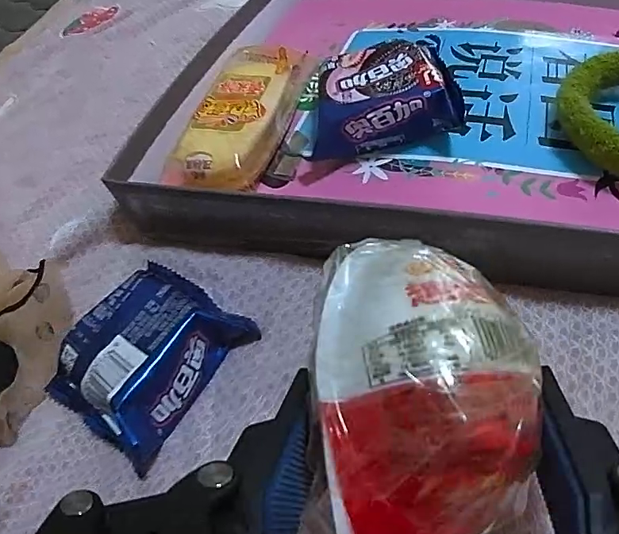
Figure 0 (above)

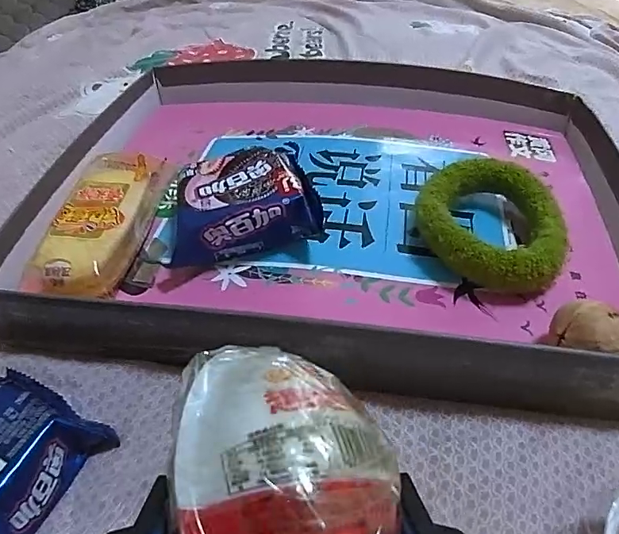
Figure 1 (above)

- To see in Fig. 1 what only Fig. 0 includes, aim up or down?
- Down
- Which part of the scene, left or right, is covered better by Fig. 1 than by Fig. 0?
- Right
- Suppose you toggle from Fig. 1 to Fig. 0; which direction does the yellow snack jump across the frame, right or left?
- Right
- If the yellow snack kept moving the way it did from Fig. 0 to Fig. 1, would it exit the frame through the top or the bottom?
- The bottom
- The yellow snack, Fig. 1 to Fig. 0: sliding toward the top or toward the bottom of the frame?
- Toward the top
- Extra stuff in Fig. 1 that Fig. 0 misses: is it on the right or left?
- Right
